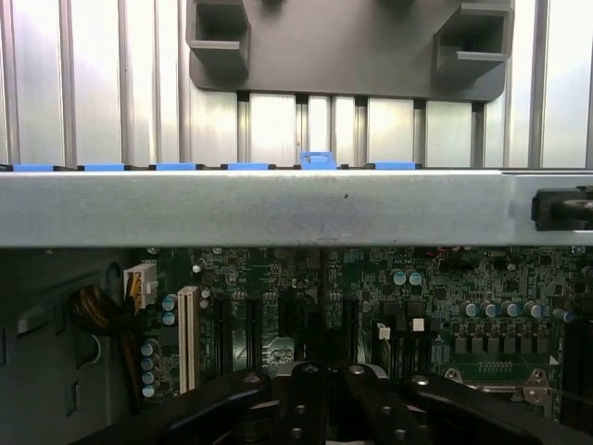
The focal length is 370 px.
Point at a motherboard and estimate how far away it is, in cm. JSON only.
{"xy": [474, 315], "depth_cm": 23.2}
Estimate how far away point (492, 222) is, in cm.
8.0
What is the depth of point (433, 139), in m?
0.245
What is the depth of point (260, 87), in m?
0.240
